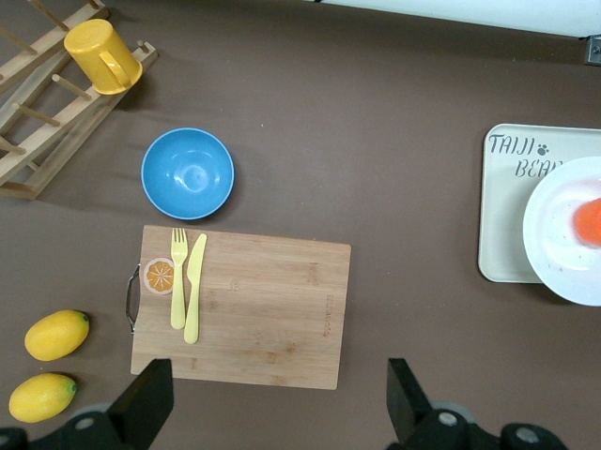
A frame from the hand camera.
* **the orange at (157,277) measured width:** 4.8 centimeters
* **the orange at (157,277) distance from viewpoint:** 56.8 centimeters
